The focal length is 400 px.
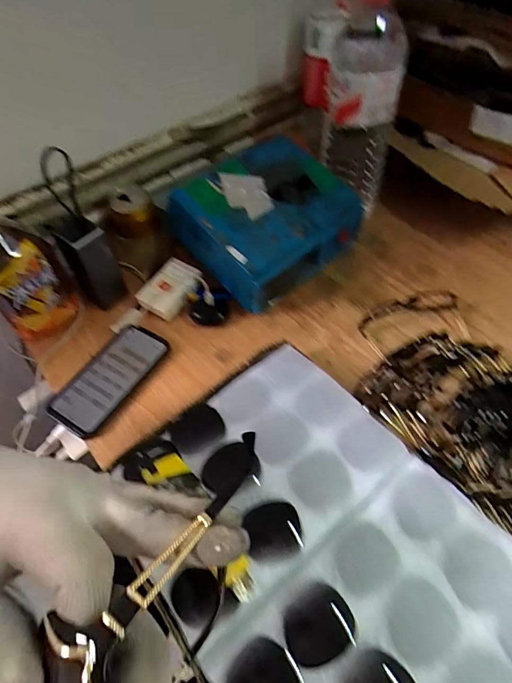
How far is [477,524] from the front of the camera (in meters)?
0.372

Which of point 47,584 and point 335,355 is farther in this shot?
point 335,355

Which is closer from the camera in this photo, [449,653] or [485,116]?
[449,653]

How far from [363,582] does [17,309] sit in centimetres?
50.5

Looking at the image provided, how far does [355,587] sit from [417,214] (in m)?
0.585

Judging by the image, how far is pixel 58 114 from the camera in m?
0.471

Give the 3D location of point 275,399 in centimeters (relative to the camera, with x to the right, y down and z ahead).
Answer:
(2.2, 6.5, 44.7)

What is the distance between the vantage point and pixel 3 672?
0.510 ft

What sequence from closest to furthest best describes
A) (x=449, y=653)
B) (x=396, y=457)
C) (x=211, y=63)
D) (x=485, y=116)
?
(x=449, y=653) < (x=396, y=457) < (x=211, y=63) < (x=485, y=116)

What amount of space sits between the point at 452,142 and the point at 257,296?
0.444 meters

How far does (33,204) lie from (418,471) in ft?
1.883

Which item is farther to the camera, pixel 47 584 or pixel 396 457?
pixel 396 457

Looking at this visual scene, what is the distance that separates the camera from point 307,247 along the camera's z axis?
22.28 inches

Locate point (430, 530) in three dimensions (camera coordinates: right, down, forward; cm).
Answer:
(16.1, 17.5, 37.0)

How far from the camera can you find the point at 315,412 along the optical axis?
43.4 centimetres

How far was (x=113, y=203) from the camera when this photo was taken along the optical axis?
0.605 m

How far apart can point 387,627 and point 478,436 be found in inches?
8.71

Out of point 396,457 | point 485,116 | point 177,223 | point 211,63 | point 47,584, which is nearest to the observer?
point 47,584

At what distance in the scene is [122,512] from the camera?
18.6 centimetres

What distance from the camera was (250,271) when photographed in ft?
1.708

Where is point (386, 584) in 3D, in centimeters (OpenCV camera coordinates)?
(11.2, 20.8, 34.3)

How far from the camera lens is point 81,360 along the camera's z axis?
55.6 centimetres

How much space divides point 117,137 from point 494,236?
64.0 centimetres
